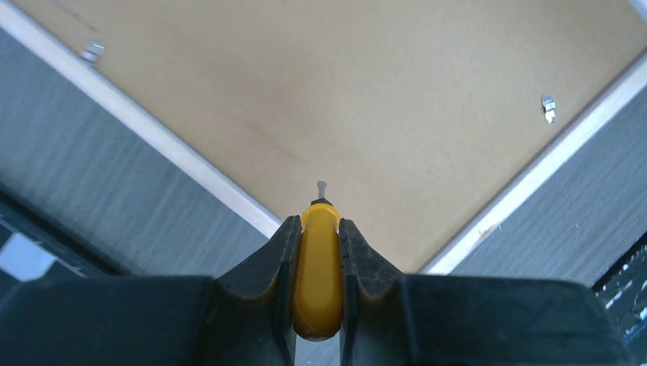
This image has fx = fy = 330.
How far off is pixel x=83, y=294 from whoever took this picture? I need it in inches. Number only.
1.3
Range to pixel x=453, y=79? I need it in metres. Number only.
0.257
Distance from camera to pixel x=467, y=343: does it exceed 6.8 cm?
No.
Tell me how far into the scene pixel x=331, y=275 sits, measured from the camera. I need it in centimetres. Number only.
8.2
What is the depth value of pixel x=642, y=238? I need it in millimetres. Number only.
306
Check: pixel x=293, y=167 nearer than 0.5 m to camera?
Yes.
